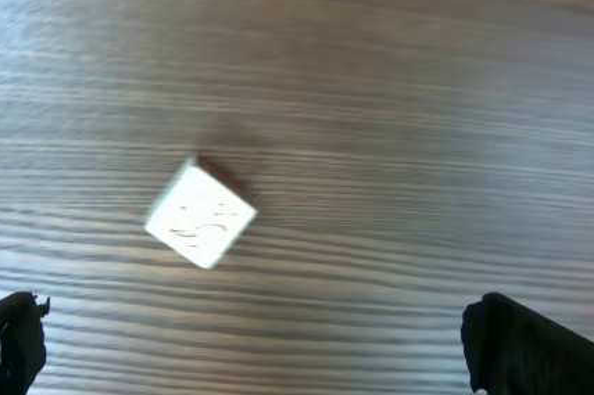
how wide would u say the cube at (201, 214) is
Options: 3 centimetres | 12 centimetres | 6 centimetres | 2 centimetres
Answer: 3 centimetres
What is the distance between the camera and the cube at (201, 214)?
Options: 9 centimetres | 5 centimetres | 17 centimetres
Answer: 17 centimetres
